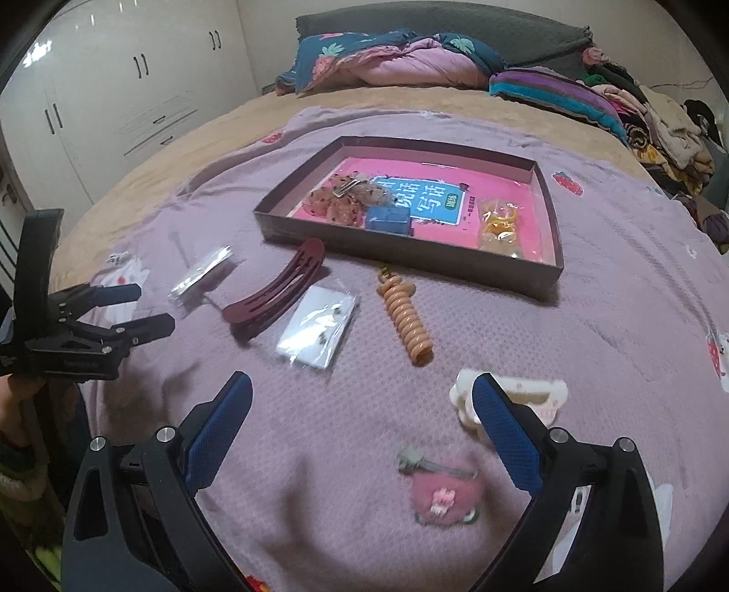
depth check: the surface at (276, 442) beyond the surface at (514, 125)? Nope.
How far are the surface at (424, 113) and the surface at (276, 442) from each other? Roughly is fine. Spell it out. Sixty-eight centimetres.
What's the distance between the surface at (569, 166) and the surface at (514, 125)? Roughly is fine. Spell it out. Twenty-seven centimetres.
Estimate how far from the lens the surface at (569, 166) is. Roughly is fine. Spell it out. Thirty-seven centimetres.
